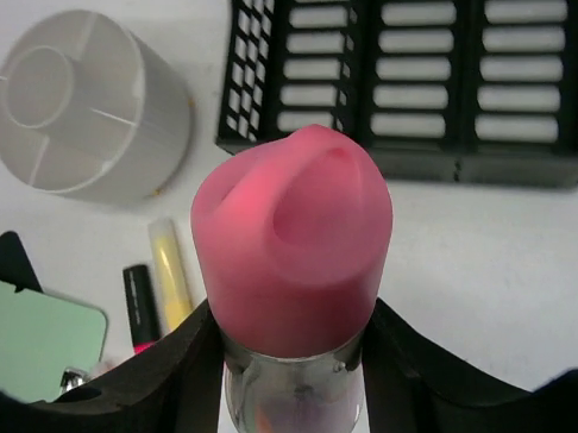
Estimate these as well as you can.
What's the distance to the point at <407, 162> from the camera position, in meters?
0.319 m
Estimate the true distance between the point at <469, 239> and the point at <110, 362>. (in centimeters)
33.7 cm
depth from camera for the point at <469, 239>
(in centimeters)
35.6 cm
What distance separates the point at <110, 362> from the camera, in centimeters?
43.3 cm
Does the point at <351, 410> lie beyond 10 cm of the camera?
yes
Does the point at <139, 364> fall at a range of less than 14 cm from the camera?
yes
